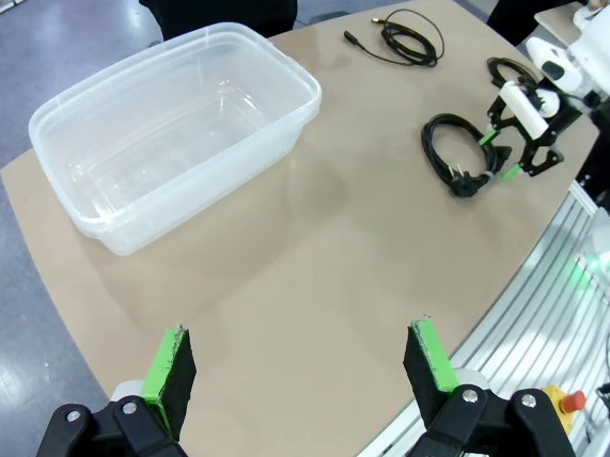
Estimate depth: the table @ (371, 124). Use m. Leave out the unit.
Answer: 0.615
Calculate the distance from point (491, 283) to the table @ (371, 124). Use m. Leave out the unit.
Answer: 0.315
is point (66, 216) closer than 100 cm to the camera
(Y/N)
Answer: Y
